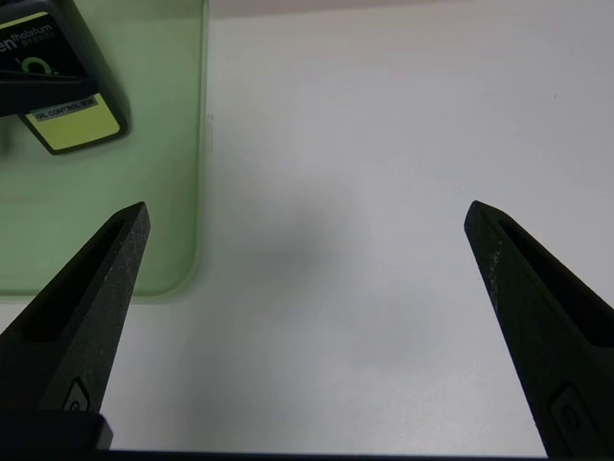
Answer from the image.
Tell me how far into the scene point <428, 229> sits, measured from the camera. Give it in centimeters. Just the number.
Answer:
29.2
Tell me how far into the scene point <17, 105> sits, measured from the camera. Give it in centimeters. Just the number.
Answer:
24.1
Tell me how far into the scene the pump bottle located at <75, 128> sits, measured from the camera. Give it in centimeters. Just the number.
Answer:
27.9
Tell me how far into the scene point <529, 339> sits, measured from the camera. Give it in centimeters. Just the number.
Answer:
8.9
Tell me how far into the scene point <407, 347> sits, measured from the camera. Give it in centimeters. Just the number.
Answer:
27.8
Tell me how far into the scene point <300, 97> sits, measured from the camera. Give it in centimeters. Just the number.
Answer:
31.2
